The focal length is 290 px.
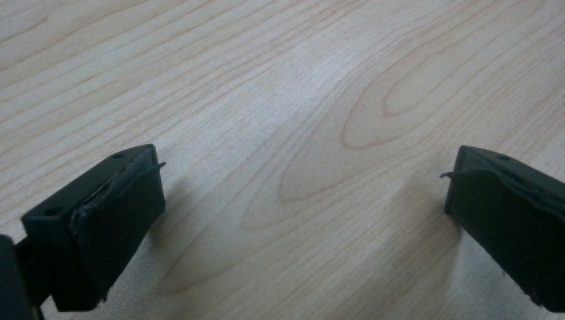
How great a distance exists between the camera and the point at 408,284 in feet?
0.299

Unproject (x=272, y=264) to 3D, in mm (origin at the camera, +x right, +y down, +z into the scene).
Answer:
(-3, 33, 92)

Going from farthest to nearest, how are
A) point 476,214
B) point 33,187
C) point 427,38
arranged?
point 427,38 > point 33,187 > point 476,214

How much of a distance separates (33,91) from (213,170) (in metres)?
0.083

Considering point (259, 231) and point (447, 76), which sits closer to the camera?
point (259, 231)

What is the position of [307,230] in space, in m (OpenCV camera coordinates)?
(0.008, 0.023, 0.096)

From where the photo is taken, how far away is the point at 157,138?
0.109 metres

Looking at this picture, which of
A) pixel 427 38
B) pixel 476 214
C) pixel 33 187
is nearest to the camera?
pixel 476 214

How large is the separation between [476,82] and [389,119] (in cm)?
4.3

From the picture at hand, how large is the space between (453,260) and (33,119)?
161 mm

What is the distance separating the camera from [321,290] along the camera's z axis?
9.0 centimetres

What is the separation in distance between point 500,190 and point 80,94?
5.72 inches

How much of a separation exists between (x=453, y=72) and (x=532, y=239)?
0.083 metres

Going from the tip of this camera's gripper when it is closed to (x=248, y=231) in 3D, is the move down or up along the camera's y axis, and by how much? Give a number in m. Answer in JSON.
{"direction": "down", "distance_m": 0.022}

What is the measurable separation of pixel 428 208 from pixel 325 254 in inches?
1.55

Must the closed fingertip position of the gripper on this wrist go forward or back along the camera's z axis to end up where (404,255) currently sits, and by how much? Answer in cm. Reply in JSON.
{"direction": "back", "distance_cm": 1.8}

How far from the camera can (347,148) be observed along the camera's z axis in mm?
107

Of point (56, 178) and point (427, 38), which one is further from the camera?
point (427, 38)

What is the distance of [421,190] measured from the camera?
4.01 inches

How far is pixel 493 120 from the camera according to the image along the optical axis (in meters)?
0.113

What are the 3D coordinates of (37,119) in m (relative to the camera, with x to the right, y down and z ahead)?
(-0.095, -0.016, 0.111)

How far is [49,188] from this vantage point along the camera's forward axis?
0.102 metres

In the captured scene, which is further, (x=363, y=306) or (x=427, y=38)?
(x=427, y=38)

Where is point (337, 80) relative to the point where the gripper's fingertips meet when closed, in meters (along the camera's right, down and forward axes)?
(0.013, -0.035, 0.007)

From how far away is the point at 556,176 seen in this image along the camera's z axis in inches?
4.12

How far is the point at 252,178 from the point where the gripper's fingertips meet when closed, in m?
0.023

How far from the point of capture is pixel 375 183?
0.102 meters
